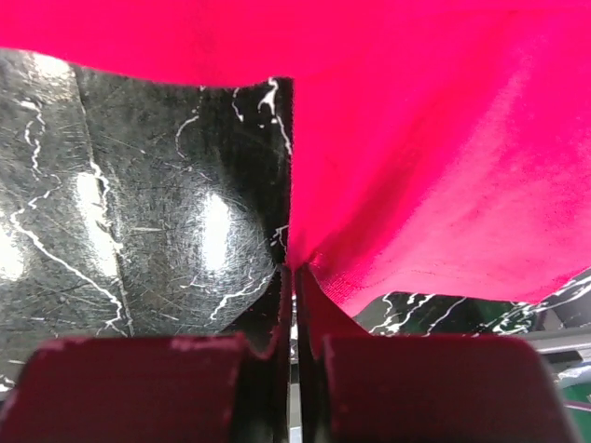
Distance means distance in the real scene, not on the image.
Point (163, 242) and point (462, 132): distance?
Close to 10.1 centimeters.
Which is nearer to us in this shot, point (163, 242) or point (199, 135)?
Going with point (199, 135).
Which is more close to camera, point (215, 318) or point (461, 400)?
That would be point (461, 400).
